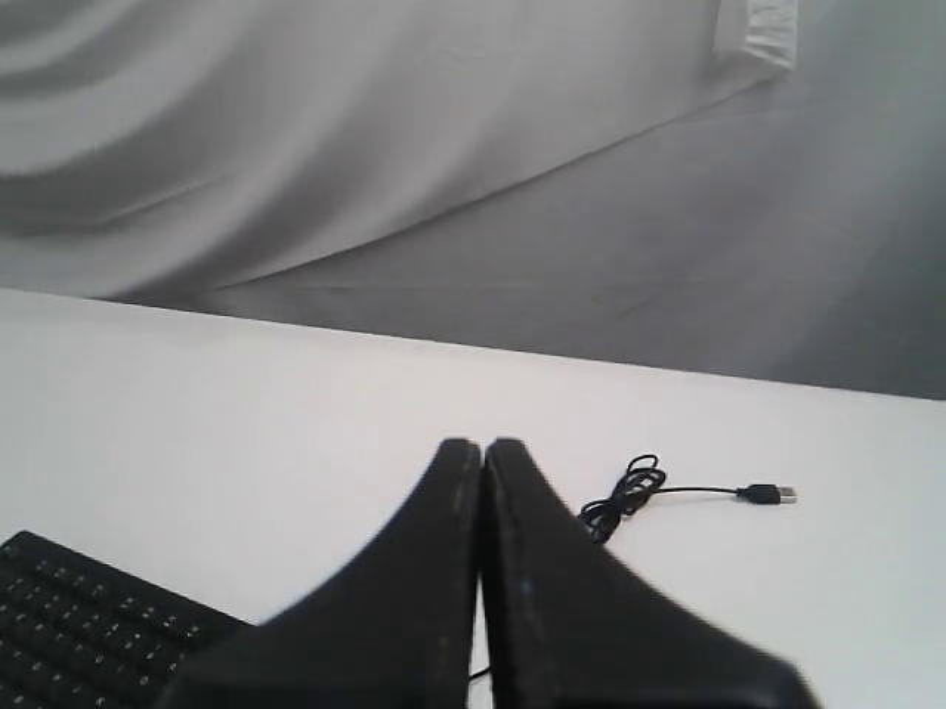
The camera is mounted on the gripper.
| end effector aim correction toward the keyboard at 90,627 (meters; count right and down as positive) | [-0.232, 0.257] |
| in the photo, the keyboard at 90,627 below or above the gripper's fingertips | below |
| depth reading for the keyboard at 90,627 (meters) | 0.450 |
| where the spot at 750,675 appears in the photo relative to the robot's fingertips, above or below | below |
